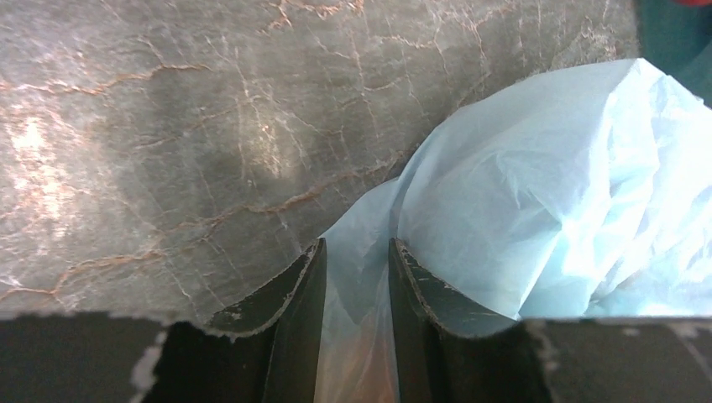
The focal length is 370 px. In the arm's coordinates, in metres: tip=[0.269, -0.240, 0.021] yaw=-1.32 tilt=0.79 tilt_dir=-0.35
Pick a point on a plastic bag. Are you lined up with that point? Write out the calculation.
Plastic bag: pixel (545, 203)
Where the gripper would land if it went straight down: (349, 243)
Offset right in the image ≈ 0.040 m
Offset up in the image ≈ 0.026 m
Image right, in the arm's axes = (cos(yaw), sin(yaw)) = (cos(-1.32), sin(-1.32)) = (0.248, -0.969)
Image up, in the arm's axes = (-sin(yaw), cos(yaw)) = (0.969, 0.248)
Move = offset right × image right + offset up × image up = 0.040 × (0.248, -0.969) + 0.026 × (0.969, 0.248) = (0.035, -0.032) m
New position = tip + move = (0.269, -0.240) + (0.035, -0.032) = (0.304, -0.272) m
Length of the move = √(0.035² + (-0.032)²) = 0.047 m
Lined up (within 0.02 m)? 0.047 ≥ 0.02, so no
